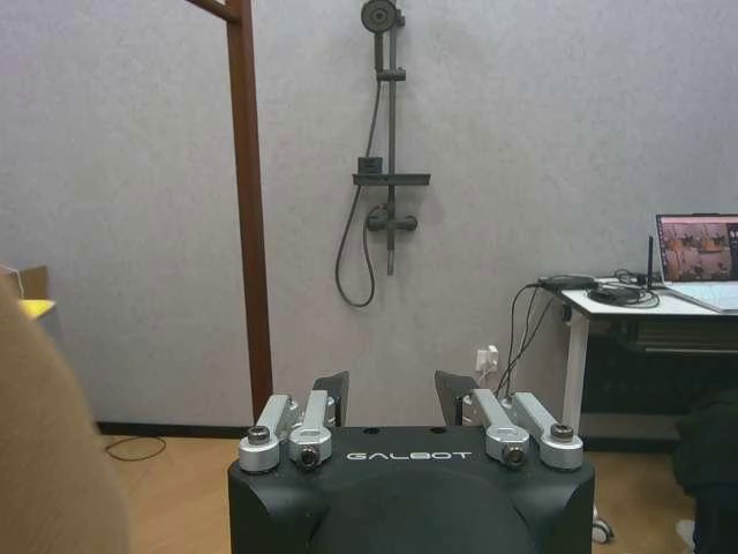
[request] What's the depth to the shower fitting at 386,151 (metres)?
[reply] 1.381
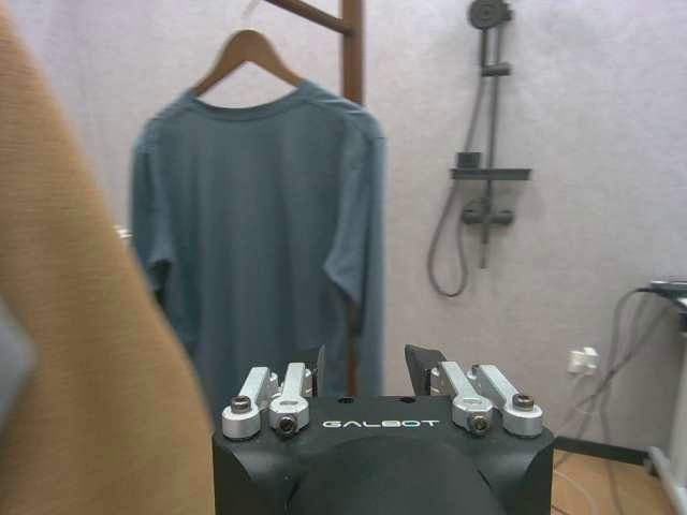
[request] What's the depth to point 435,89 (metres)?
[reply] 1.312
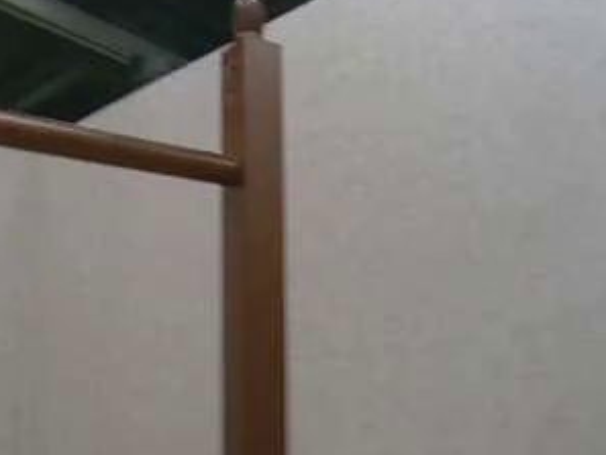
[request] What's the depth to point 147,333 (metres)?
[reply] 1.521
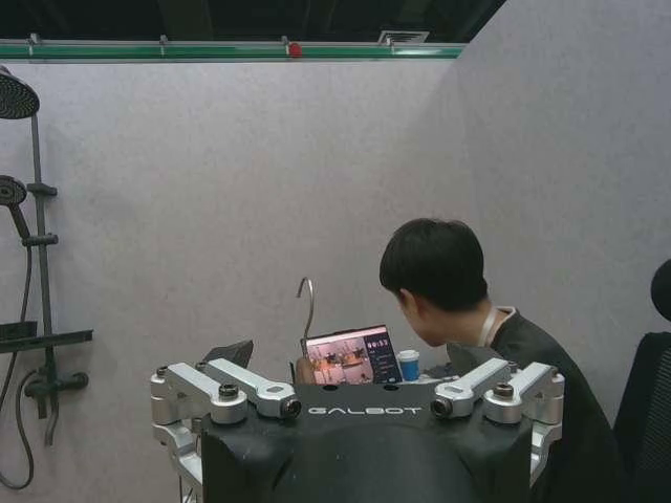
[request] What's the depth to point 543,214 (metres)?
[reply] 1.272
